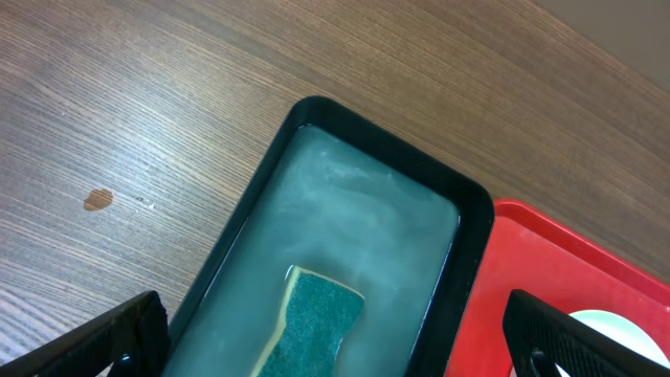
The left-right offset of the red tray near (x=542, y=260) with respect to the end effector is 8 inches to the right.
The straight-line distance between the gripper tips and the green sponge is 6 inches.
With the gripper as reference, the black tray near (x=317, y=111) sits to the left.
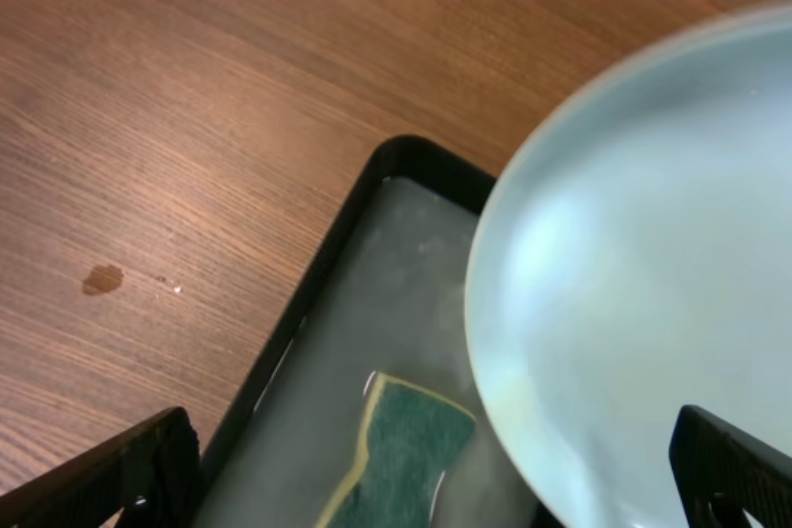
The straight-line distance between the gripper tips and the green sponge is 7 inches.
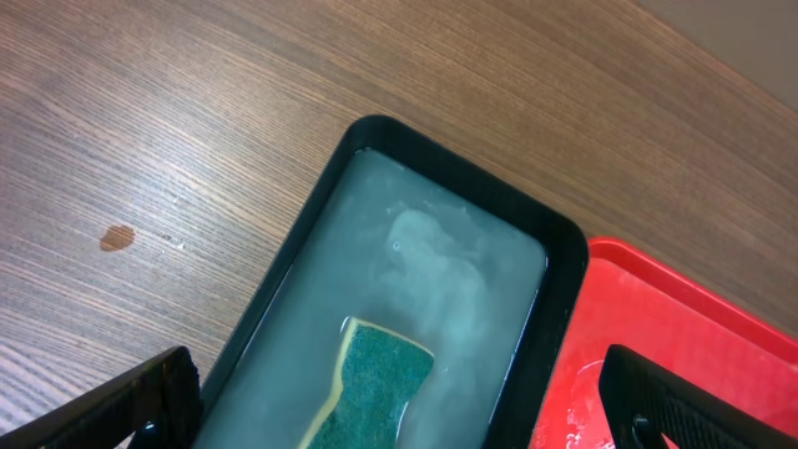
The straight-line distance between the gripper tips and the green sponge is 7 inches.
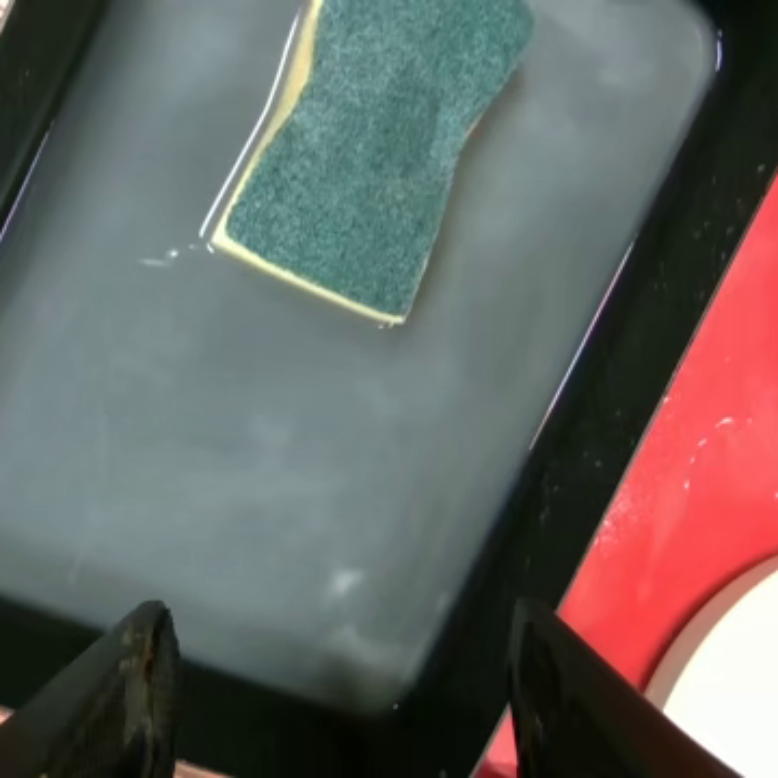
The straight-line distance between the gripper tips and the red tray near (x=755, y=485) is 8 inches.
